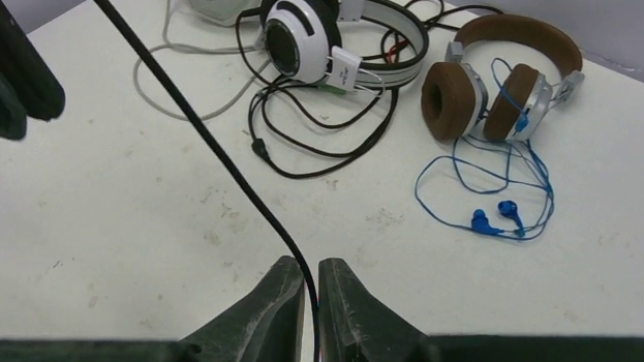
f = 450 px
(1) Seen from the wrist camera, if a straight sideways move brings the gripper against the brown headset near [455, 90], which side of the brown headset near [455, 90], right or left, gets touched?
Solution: left
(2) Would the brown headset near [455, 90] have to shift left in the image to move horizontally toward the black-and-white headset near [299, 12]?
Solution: yes
